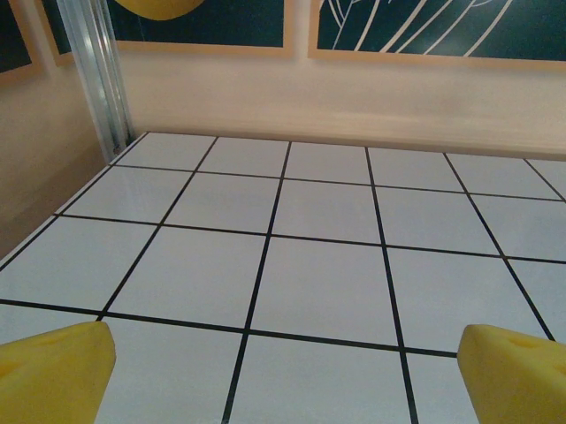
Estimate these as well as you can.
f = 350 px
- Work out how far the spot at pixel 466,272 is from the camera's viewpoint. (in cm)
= 27.6
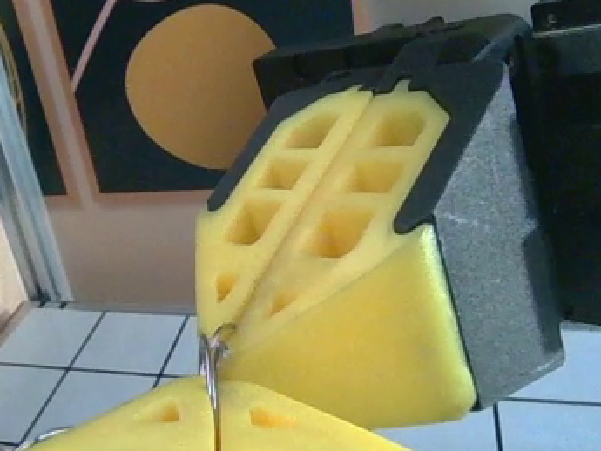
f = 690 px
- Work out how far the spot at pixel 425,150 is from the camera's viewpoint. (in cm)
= 11.8
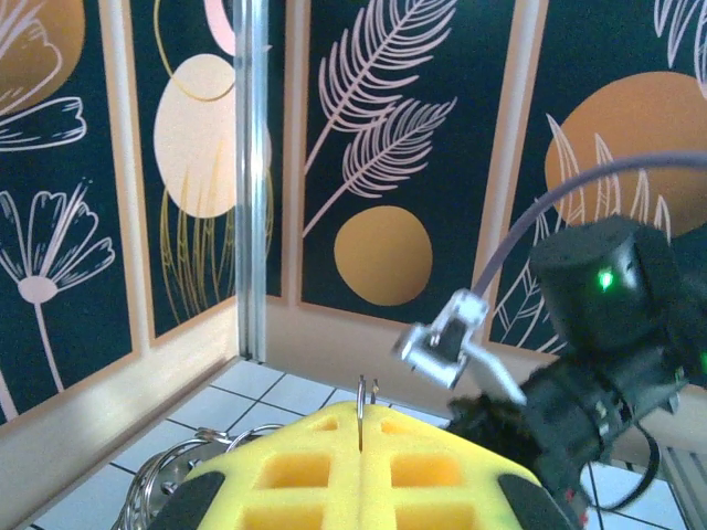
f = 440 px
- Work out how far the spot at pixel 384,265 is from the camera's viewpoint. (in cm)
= 76.4
